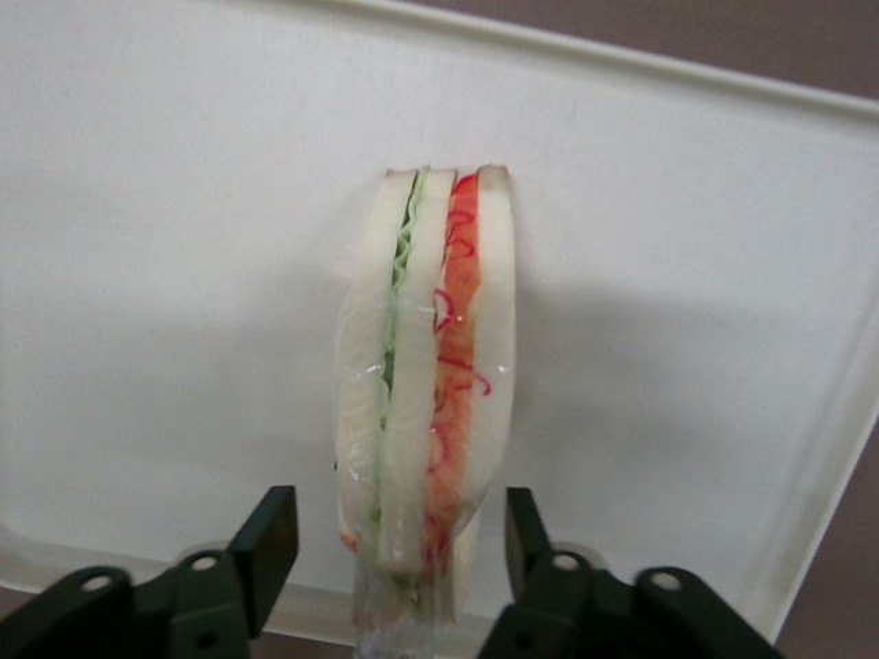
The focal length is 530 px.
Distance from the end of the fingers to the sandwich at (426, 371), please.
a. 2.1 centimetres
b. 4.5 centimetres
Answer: b
